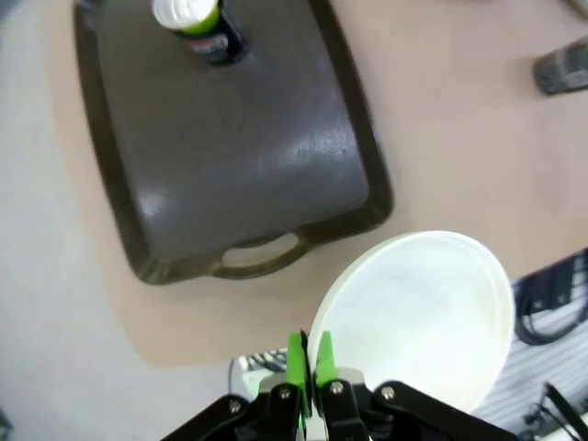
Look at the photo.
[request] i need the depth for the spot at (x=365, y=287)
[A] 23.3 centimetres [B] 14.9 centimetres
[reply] [B]
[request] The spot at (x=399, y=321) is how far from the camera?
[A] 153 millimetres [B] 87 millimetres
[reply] [A]
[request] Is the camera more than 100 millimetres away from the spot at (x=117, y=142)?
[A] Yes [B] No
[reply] [A]
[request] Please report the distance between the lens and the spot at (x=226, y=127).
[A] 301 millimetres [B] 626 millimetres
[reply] [A]
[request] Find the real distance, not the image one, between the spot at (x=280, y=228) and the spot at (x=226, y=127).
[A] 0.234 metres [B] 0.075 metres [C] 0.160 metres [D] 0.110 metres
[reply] [D]
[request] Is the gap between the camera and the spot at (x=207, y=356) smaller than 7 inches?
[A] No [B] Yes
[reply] [A]
